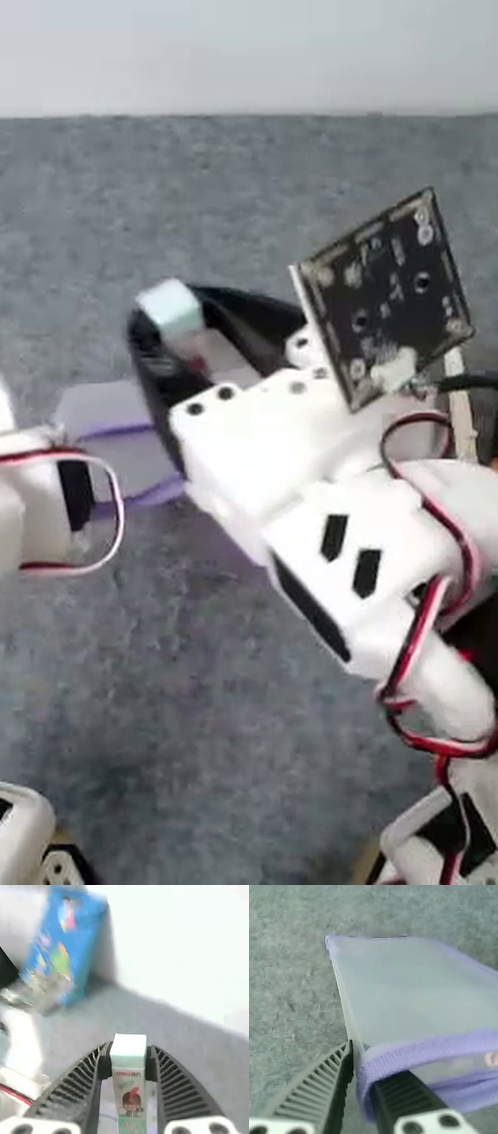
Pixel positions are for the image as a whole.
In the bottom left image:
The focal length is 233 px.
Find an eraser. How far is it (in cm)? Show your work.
Location: (128, 1084)
Edge pixels: (113, 1083), (145, 1083)
Span in pixels = 145 - 113 = 32 px
Actual span ≈ 1.7 cm
Distance from the camera = focal length · actual span / span in pixels = 233 · 1.7 / 32 = 12.4 cm
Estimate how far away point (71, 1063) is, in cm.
46.6
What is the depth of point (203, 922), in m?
0.447
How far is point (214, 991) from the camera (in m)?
0.509
